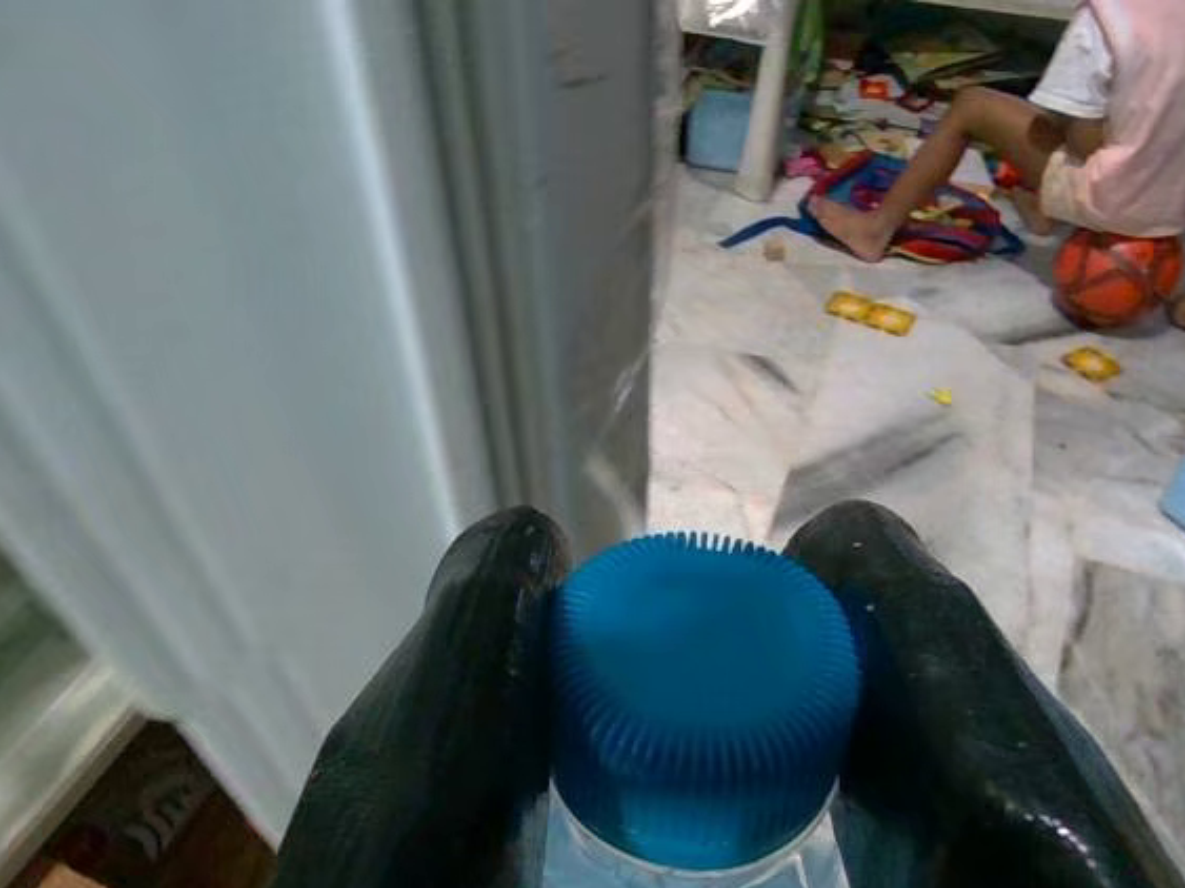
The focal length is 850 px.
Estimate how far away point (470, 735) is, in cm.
6.3
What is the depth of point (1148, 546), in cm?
106.4
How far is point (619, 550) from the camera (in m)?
0.086
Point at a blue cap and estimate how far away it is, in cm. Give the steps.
Position in the image: (706, 663)
Endpoints: (706, 535), (706, 870)
Size in pixels = 870 - 535 = 335 px
Real size ≈ 3.1 cm
Distance from the camera = focal length * real size / size in pixels = 850 * 3.1 / 335 = 7.9 cm
